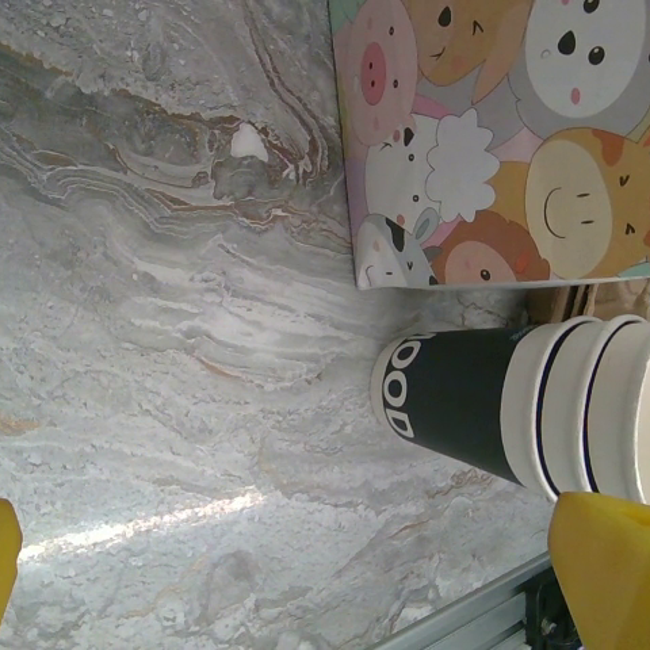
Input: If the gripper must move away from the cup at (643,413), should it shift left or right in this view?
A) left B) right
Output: A)
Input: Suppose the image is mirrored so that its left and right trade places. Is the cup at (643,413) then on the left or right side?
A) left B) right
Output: A)
